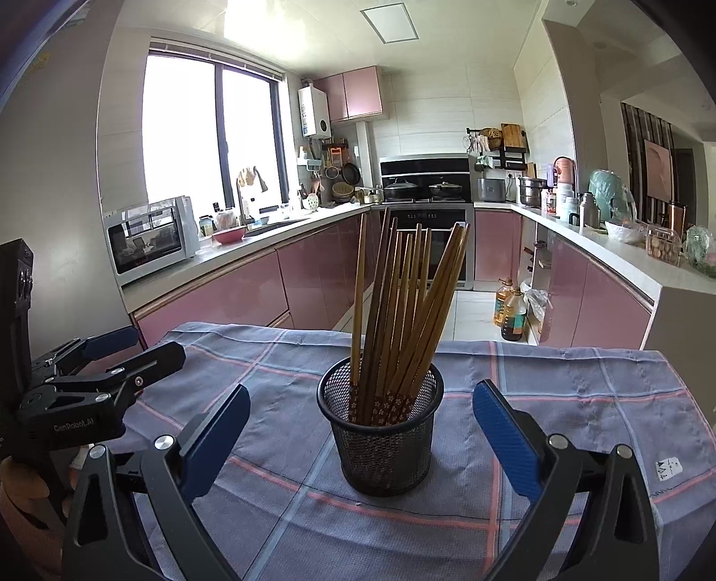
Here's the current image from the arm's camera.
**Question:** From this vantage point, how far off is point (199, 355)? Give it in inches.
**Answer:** 16.0 inches

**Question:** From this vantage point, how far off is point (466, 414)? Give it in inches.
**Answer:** 9.9 inches

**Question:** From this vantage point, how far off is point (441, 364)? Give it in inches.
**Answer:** 13.0 inches

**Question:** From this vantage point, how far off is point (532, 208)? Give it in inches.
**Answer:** 62.9 inches

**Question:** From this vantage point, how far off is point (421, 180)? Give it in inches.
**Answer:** 91.7 inches

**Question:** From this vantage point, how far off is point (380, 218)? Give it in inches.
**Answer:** 91.3 inches

